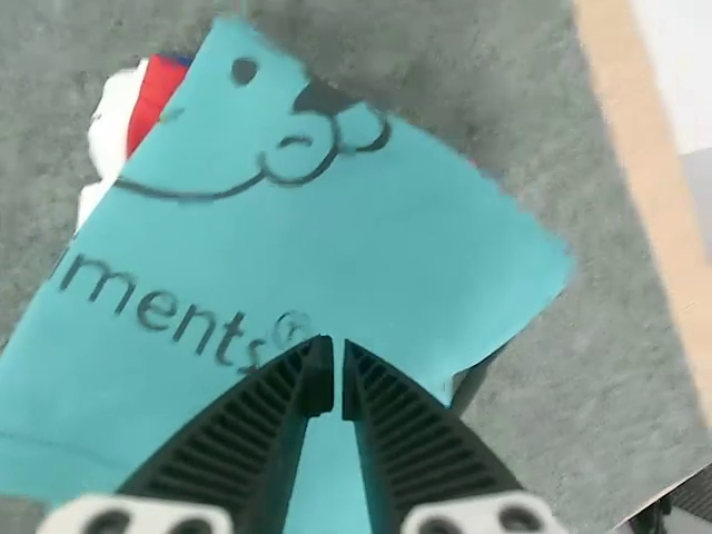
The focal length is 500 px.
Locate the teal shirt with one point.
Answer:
(335, 213)

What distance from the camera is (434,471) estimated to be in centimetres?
8.6

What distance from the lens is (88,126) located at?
23.7cm

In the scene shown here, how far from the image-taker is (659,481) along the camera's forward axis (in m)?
0.318

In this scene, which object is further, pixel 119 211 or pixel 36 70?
pixel 36 70

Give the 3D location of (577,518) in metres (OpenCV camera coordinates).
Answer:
(0.136, 0.154, 0.304)

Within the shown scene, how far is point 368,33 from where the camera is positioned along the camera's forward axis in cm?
27.0

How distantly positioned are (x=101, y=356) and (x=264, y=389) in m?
0.101

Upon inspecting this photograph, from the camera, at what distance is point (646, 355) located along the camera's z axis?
317 millimetres

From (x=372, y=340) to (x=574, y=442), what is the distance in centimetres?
18.1

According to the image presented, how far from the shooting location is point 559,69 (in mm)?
303

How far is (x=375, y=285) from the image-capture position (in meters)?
0.198

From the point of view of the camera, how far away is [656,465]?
0.318 m

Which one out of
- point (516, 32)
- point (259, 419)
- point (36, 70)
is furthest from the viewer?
point (516, 32)

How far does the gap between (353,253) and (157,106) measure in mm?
103

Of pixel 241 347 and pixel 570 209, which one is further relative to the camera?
pixel 570 209

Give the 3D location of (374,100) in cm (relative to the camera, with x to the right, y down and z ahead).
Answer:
(1.2, -8.7, 27.2)

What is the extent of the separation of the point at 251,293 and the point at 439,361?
7.8cm
